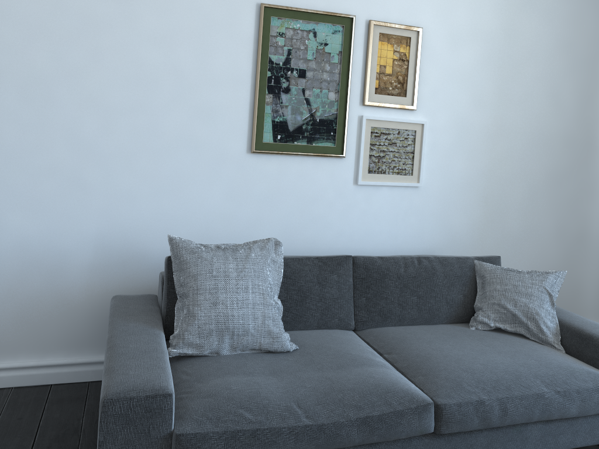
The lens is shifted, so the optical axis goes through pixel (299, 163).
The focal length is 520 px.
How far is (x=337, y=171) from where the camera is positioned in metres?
3.01

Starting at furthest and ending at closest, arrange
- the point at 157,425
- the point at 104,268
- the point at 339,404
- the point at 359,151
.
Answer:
1. the point at 359,151
2. the point at 104,268
3. the point at 339,404
4. the point at 157,425

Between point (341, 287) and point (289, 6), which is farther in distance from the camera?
point (289, 6)

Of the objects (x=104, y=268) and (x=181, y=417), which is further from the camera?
(x=104, y=268)

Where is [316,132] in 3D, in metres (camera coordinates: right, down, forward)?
(0.10, -0.18, 2.95)

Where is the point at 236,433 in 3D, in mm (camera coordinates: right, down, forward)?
(-204, 880, 1675)

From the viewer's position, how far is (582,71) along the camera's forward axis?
353 centimetres

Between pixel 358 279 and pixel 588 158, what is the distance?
2044 mm

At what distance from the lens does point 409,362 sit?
2236 millimetres

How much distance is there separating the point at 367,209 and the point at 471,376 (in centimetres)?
119

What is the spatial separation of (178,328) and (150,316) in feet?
0.64

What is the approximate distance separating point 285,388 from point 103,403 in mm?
656

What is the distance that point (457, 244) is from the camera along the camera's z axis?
3298 millimetres

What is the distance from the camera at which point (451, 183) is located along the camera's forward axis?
10.7 feet

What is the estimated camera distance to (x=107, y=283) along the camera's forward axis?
8.67 ft

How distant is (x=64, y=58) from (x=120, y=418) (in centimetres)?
171

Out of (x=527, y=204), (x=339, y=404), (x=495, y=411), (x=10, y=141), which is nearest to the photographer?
(x=339, y=404)

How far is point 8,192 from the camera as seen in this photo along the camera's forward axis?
2.47 meters

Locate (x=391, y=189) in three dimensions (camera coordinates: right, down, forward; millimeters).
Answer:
(559, 161, 3124)

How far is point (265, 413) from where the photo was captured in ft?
5.78

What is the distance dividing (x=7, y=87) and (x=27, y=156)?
34 centimetres

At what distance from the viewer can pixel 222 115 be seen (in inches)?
109
